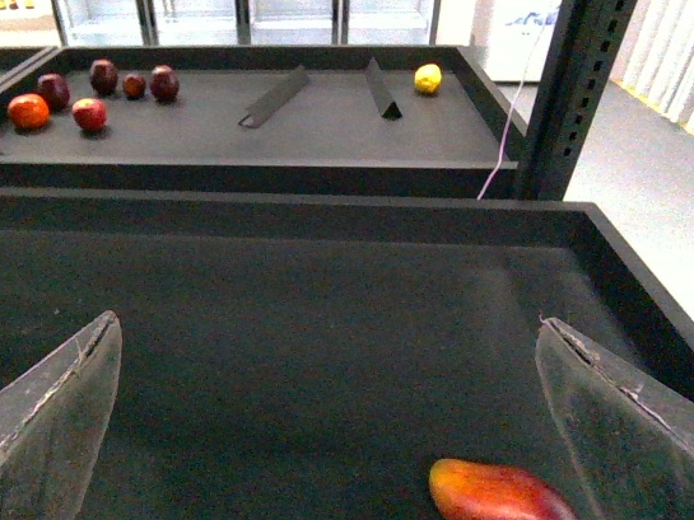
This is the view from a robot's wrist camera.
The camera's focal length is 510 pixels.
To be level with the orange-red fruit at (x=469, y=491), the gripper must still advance 185 millimeters.
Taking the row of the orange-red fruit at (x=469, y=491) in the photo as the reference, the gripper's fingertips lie above it.
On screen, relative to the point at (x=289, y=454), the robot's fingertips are higher.
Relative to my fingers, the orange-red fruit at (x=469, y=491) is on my right.
